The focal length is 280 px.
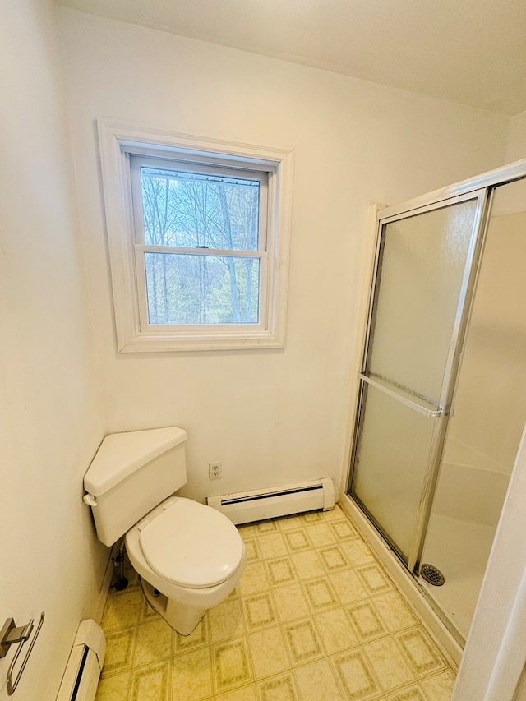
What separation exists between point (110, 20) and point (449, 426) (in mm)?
2035

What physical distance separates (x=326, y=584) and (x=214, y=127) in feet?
6.97

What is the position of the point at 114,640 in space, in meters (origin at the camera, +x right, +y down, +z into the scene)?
(-0.58, 1.14, 1.11)

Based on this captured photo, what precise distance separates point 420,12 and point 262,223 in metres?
0.89

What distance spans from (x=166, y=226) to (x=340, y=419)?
143cm

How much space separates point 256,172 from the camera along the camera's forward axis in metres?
1.39

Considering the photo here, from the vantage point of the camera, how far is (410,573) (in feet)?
4.32

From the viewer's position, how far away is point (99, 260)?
3.92 ft

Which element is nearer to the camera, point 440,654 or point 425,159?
point 440,654

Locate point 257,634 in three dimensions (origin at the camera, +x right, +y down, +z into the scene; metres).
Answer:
(-0.02, 1.15, 1.15)

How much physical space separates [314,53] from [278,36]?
17 centimetres

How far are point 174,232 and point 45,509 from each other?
116 cm

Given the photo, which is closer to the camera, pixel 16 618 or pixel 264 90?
pixel 16 618

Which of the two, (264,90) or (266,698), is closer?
(266,698)

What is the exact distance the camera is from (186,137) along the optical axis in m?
1.17

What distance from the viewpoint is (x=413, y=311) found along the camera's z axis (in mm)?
1347

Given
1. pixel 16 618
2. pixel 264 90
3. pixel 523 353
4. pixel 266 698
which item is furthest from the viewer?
pixel 523 353

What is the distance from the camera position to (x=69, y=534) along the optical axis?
0.94 meters

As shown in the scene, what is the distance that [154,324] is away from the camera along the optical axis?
1.40 meters

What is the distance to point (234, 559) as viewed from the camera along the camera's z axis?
1.05 m

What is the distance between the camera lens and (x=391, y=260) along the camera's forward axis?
4.73 ft

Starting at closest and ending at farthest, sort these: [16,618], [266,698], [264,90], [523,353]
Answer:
[16,618], [266,698], [264,90], [523,353]

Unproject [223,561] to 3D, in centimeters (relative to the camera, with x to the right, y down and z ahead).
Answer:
(-15, 77, 104)
